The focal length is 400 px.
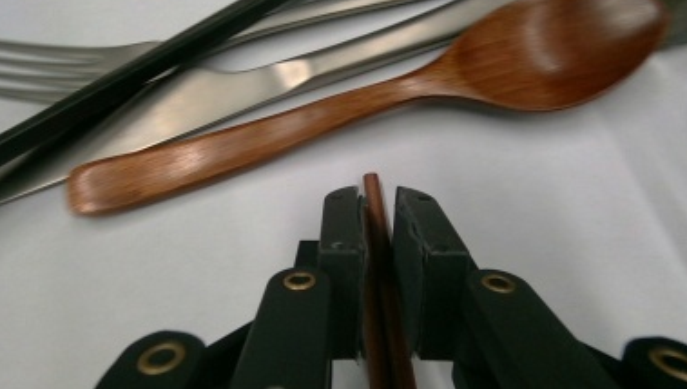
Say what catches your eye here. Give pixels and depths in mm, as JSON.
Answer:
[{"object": "wooden spoon", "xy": [388, 89], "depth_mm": 116}, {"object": "thin brown wooden stick", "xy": [374, 272], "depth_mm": 88}, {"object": "knife", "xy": [225, 89], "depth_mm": 123}]

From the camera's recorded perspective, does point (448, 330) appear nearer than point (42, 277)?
Yes

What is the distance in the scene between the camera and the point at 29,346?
0.098 m

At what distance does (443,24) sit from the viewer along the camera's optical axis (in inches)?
5.20

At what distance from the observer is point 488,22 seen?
0.125 metres

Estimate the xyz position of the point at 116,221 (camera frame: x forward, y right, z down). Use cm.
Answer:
(11.1, -6.5, 0.8)

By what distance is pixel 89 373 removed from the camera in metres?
0.097

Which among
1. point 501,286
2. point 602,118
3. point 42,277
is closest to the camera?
point 501,286

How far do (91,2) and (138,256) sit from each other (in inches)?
3.81

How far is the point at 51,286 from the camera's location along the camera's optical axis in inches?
4.08

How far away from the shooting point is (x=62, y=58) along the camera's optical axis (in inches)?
5.04

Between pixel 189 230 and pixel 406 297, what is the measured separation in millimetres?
65

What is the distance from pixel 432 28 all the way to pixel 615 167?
73mm

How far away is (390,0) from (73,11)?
112 millimetres

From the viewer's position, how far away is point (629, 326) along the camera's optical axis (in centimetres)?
10.5

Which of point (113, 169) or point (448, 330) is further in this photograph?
point (113, 169)

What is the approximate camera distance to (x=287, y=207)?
0.114 meters

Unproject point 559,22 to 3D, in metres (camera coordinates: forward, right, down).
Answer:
(0.120, 0.066, -0.053)
